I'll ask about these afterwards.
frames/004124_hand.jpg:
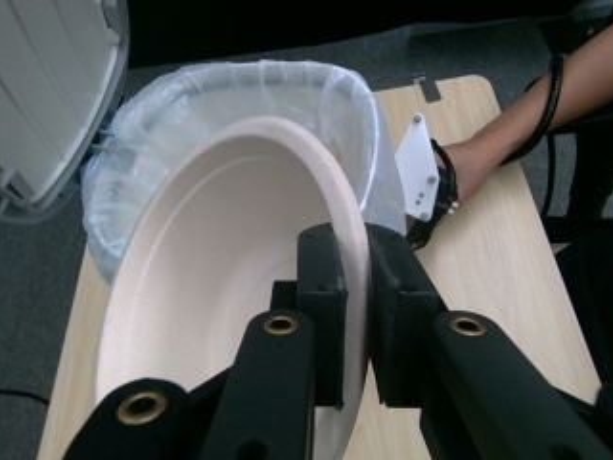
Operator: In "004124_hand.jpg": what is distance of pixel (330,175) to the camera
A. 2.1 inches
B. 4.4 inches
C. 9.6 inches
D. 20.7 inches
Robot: B
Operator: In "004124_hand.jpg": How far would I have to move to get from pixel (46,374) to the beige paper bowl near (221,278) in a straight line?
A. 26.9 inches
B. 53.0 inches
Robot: B
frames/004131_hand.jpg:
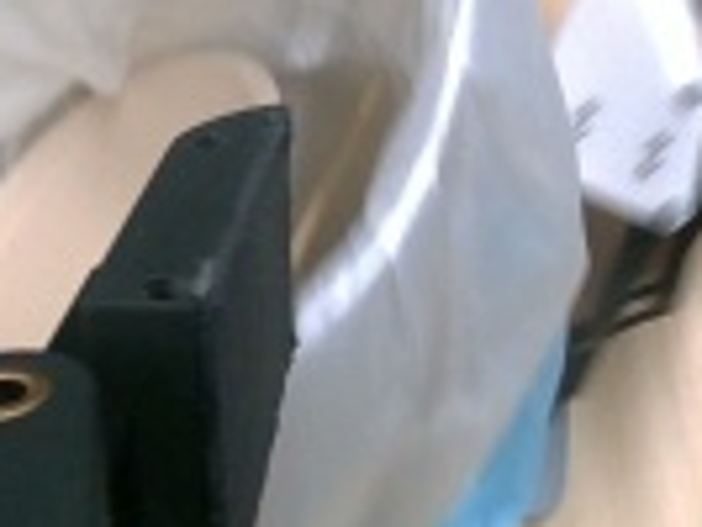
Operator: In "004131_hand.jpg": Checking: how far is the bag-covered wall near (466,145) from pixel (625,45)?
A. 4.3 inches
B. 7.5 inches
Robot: A
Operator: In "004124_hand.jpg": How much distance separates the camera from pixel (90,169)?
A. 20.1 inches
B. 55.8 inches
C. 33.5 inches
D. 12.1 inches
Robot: D
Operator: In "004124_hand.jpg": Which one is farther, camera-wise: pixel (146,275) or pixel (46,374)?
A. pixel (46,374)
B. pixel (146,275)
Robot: A
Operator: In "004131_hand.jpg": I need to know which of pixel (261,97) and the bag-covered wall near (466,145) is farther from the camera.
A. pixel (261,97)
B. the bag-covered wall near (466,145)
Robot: A
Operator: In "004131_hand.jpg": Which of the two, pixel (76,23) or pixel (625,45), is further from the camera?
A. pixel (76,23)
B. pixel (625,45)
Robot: A
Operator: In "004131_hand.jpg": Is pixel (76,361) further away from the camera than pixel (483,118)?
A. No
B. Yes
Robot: A
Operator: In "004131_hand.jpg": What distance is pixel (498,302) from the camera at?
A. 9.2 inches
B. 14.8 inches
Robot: A
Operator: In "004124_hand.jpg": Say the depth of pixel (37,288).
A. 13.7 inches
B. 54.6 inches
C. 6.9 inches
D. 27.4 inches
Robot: B
